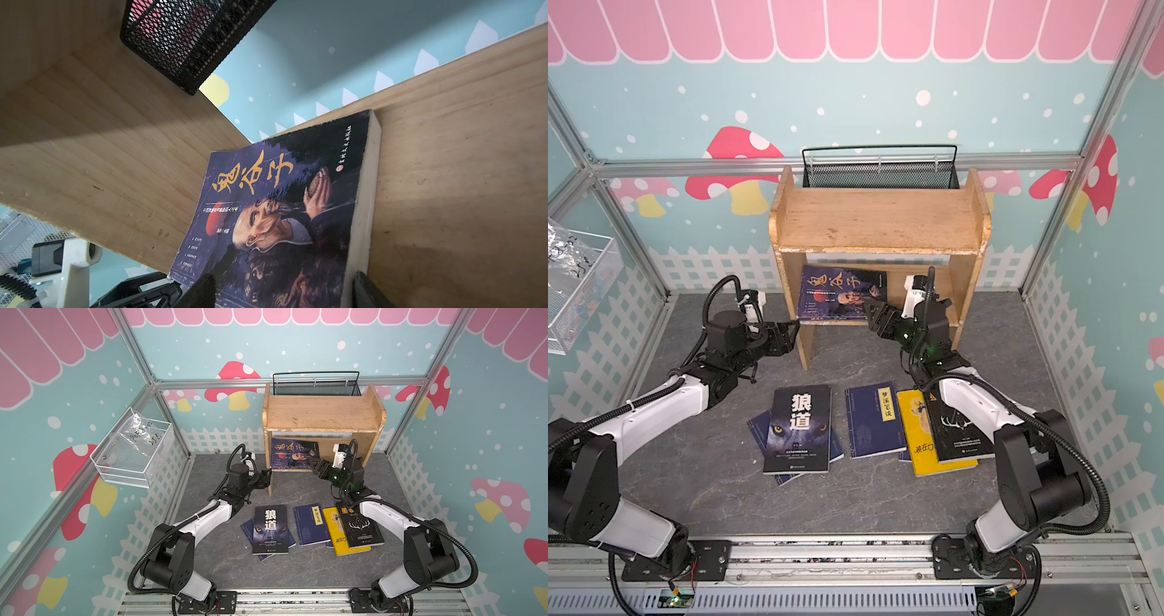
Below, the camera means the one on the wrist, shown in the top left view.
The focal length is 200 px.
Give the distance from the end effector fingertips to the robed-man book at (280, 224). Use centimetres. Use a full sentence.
Right now, the robed-man book at (280, 224) is 4 cm from the gripper tips.
